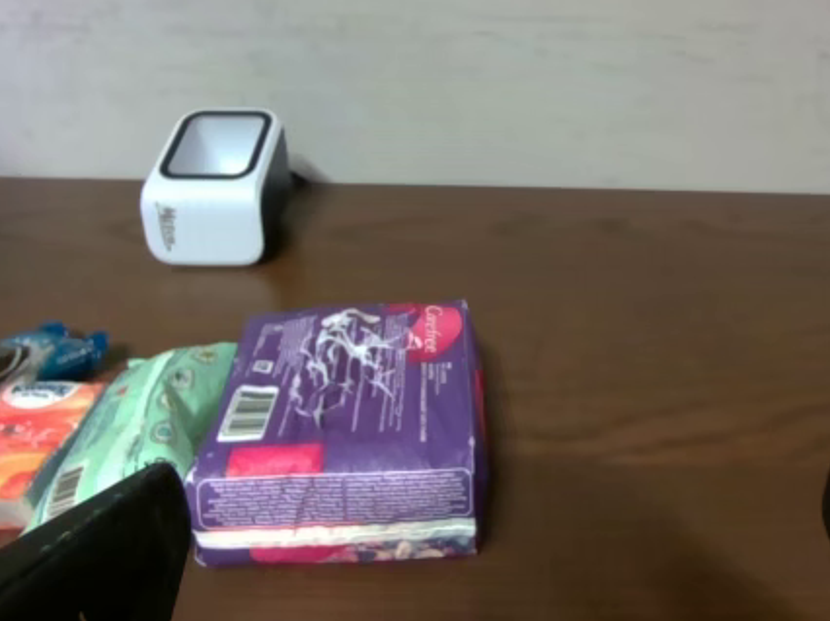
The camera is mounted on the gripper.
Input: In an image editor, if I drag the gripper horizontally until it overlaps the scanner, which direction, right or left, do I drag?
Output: Left
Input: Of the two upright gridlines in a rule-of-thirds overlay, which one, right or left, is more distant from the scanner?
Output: Right
